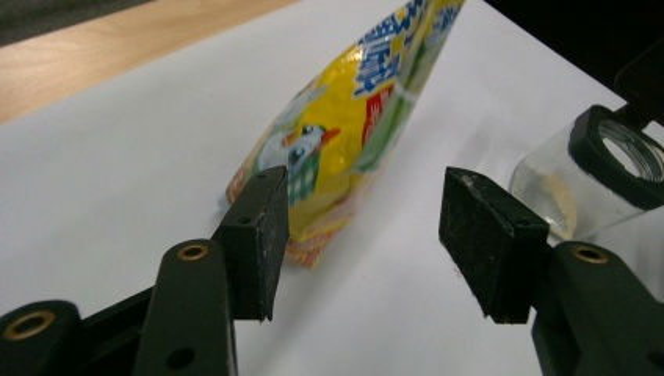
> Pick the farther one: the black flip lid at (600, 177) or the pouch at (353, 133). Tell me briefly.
The black flip lid lies farther out.
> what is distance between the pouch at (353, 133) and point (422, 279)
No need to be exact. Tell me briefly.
That's roughly 13 cm.
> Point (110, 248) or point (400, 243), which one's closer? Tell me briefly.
Pretty sure it's point (110, 248).
